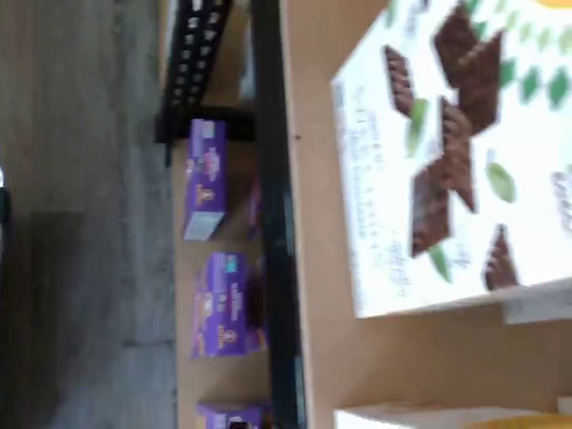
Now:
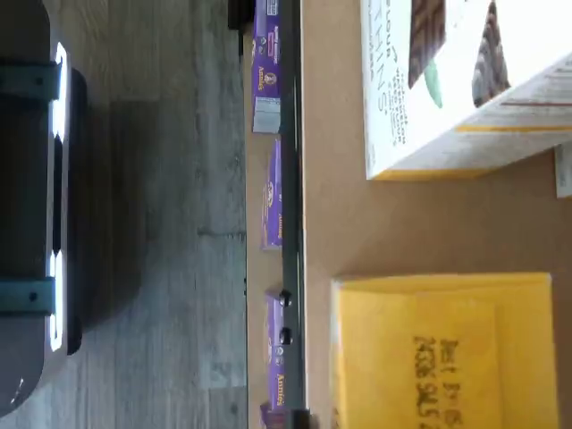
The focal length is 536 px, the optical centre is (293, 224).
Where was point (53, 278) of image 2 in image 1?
out of view
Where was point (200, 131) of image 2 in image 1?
[126, 240]
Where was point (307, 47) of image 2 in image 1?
[301, 208]
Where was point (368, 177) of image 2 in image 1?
[358, 316]
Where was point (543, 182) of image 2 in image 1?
[494, 314]
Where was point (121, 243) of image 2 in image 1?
[38, 361]
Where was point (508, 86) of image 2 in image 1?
[516, 283]
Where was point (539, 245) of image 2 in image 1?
[497, 367]
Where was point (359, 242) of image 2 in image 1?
[356, 375]
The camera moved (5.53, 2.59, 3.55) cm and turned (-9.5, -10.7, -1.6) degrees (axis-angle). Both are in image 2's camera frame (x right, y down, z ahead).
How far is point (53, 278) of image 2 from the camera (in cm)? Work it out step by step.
In image 1: out of view, so can't triangulate
Depth by eye: about 59.2 cm
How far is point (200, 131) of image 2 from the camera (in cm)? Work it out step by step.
In image 1: (126, 240)
Lens distortion: small
Without the rotation = (126, 240) rotated by (9.5, 10.7, 1.6) degrees = (231, 148)
Parallax in x = 231 - 200 = 31 px
Pixels from centre = 231 - 293 = -62 px
Depth = (focal length * move right - pixels from centre * move ahead) / parallax = (536 * 5.53 - (-62) * 3.55) / 31 = (2964.08 - (-220.1)) / 31 = 3184.18 / 31 = 102.7 cm
